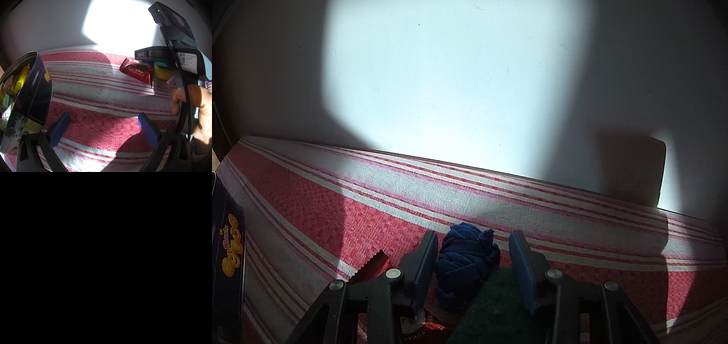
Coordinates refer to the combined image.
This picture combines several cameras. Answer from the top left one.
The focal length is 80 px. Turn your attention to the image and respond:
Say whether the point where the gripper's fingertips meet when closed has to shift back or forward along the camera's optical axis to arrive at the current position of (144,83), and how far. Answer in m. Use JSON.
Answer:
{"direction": "forward", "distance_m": 0.033}

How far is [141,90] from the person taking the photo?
0.155 m

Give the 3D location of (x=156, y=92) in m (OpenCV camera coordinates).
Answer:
(0.115, 0.005, 0.150)

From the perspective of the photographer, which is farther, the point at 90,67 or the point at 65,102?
the point at 90,67

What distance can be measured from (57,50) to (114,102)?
325 millimetres

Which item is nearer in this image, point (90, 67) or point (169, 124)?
point (169, 124)

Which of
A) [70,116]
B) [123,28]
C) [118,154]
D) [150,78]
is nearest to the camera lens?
[118,154]

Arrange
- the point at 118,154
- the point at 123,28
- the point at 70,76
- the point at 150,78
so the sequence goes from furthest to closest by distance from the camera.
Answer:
the point at 123,28
the point at 70,76
the point at 150,78
the point at 118,154

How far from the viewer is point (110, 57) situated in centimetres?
22.3

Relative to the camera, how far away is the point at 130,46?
266 mm

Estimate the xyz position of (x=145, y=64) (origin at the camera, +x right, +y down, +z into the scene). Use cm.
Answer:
(9.5, -5.9, 15.8)

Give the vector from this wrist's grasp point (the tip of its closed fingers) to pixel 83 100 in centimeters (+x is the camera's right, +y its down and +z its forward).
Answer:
(-3.7, -1.6, 1.1)

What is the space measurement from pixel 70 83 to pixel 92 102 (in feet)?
0.223

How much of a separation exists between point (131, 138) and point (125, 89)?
9.3cm

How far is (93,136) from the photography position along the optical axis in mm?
106

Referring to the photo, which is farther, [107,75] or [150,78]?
[107,75]

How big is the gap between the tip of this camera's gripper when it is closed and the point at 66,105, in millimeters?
68

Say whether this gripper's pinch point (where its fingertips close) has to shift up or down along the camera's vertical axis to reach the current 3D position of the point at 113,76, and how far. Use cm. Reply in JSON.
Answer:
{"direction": "up", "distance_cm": 6.6}

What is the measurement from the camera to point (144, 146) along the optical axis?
0.091 meters

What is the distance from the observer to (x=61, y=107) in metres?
0.132

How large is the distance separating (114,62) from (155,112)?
15.9 cm

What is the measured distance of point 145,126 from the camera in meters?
0.086

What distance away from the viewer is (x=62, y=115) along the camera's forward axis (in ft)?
0.324

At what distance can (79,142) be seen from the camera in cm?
9.9

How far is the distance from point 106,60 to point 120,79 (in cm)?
7.8

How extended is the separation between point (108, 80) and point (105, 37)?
196 mm

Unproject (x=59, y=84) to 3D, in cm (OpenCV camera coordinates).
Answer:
(-9.9, -1.3, 16.3)
